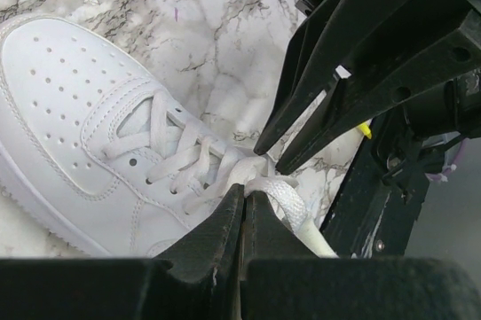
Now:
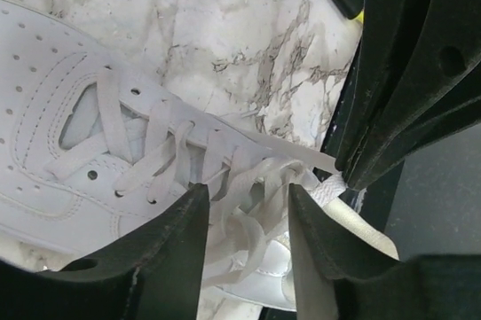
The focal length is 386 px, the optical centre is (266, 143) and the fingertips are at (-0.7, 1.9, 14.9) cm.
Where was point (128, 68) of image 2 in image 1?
[175, 98]
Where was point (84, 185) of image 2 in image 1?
[125, 169]
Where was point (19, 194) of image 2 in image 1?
[73, 169]
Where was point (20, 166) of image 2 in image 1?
[83, 144]
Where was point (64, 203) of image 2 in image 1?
[104, 183]
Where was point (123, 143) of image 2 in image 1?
[162, 141]
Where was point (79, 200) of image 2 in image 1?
[116, 183]
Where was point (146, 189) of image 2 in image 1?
[171, 180]
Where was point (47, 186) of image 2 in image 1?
[97, 165]
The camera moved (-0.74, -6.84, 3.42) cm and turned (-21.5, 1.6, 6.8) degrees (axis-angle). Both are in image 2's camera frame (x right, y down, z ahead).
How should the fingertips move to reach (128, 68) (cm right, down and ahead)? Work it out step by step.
Same point in image 1: (175, 98)
Lens distortion: small
Without the rotation = (175, 98) rotated by (21.5, -1.6, -6.8) degrees = (137, -50)
Parallax in y = -50 - 68 = -118 px
Pixels from centre = -50 - 143 = -193 px
Depth = (focal length × move down - pixels from centre × move ahead) / parallax = (386 × (-6.84) - (-193) × 3.42) / (-118) = (-2640.24 - (-660.06)) / (-118) = -1980.18 / (-118) = 16.8 cm
Right of the camera = (x - centre x) × depth / focal length = (128 - 266) × 16.8 / 386 = -6.0 cm
Down from the camera = (y - centre y) × depth / focal length = (68 - 143) × 16.8 / 386 = -3.3 cm
Offset = (right, down, depth) - fingertips = (-6.0, -3.3, 16.8) - (-0.7, 1.9, 14.9) = (-5.3, -5.2, 1.9) cm
Is that point where the fingertips would close? no
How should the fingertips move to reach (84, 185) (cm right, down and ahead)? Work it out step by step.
Same point in image 1: (125, 169)
Lens distortion: small
Without the rotation = (125, 169) rotated by (21.5, -1.6, -6.8) degrees = (102, 39)
Parallax in y = 39 - 185 = -146 px
Pixels from centre = 39 - 143 = -104 px
Depth = (focal length × move down - pixels from centre × move ahead) / parallax = (386 × (-6.84) - (-104) × 3.42) / (-146) = (-2640.24 - (-355.68)) / (-146) = -2284.56 / (-146) = 15.6 cm
Right of the camera = (x - centre x) × depth / focal length = (84 - 266) × 15.6 / 386 = -7.4 cm
Down from the camera = (y - centre y) × depth / focal length = (185 - 143) × 15.6 / 386 = 1.7 cm
Offset = (right, down, depth) - fingertips = (-7.4, 1.7, 15.6) - (-0.7, 1.9, 14.9) = (-6.7, -0.2, 0.7) cm
Is that point where the fingertips would close? no
